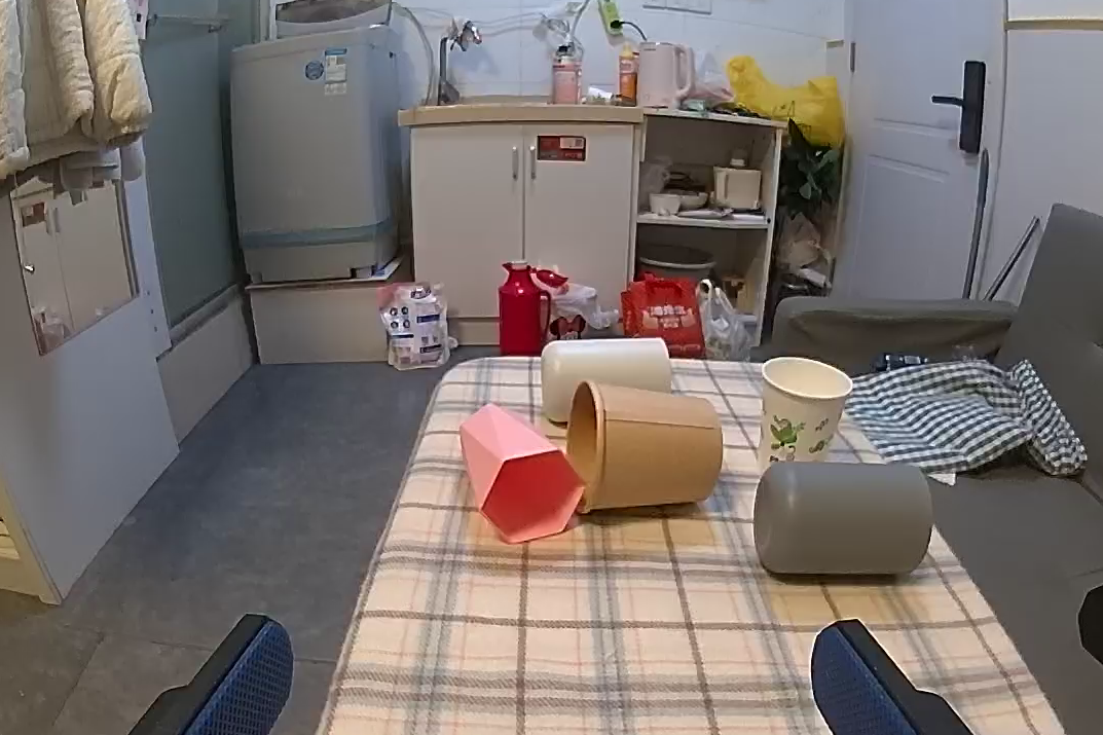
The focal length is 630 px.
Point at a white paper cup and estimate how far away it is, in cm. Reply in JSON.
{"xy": [803, 410], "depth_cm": 42.9}
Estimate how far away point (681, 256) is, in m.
2.094
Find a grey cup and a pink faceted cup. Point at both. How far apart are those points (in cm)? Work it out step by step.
Grey cup: pixel (844, 518), depth ≈ 34.1 cm
Pink faceted cup: pixel (518, 472), depth ≈ 38.3 cm
Offset across the image ≈ 19.4 cm
Depth offset = 38.3 - 34.1 = 4.2 cm
Distance = √(offset across the image² + depth offset²) = √(19.4² + 4.2²) = 19.8 cm
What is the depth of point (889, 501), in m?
0.338
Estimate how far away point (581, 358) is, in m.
0.515
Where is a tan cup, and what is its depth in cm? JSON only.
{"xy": [647, 444], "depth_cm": 39.5}
